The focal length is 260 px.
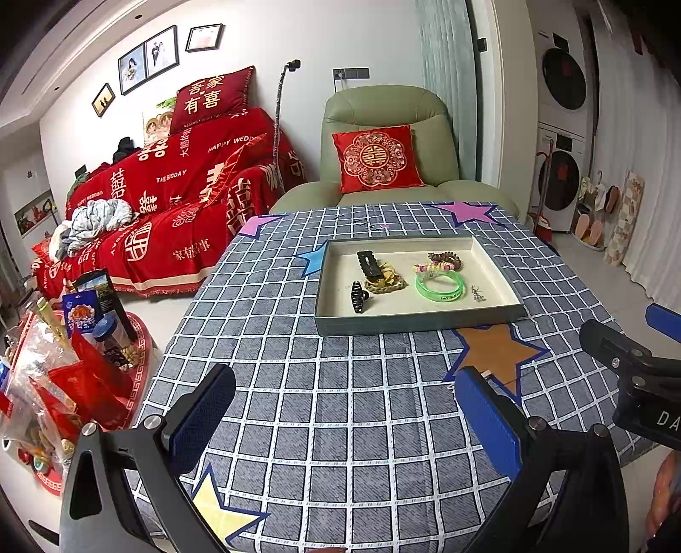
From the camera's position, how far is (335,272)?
45.6 cm

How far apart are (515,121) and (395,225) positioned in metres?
1.131

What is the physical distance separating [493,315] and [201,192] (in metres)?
1.780

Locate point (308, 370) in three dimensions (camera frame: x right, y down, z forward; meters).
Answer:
(-0.042, 0.095, 0.302)

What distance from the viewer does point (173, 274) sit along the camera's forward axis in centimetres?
123.9

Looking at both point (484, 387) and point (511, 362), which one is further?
point (511, 362)

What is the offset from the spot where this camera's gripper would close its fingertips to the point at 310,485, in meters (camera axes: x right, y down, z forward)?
(-0.030, 0.144, 0.063)

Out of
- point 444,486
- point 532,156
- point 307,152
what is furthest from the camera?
point 307,152

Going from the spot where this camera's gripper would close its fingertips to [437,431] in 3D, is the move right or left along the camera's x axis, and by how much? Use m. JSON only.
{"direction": "right", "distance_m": 0.094}

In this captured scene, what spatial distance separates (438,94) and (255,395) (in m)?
1.859

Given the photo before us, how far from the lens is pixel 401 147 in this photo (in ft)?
3.788

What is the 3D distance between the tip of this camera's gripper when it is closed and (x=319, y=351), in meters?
0.199

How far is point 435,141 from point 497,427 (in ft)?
4.959

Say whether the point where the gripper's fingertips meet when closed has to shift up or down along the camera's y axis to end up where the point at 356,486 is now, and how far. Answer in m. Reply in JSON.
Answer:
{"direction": "down", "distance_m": 0.142}

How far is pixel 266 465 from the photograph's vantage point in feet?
0.687

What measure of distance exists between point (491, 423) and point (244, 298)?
1.357 feet

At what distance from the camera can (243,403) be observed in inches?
10.59

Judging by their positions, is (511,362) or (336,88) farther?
(336,88)

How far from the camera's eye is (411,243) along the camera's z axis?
0.481 metres

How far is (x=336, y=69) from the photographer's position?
1.377m

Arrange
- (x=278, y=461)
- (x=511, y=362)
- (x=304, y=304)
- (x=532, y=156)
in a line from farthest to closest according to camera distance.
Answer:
(x=532, y=156)
(x=304, y=304)
(x=511, y=362)
(x=278, y=461)

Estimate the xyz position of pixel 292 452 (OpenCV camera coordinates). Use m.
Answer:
(-0.050, 0.160, 0.221)

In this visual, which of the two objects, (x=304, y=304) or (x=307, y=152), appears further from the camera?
(x=307, y=152)

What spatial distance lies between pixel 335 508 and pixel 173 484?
199mm

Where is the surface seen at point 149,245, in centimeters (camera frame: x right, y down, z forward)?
(-107.4, -25.5, 115.0)

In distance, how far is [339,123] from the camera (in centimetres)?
128.3

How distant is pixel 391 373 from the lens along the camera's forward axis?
288mm
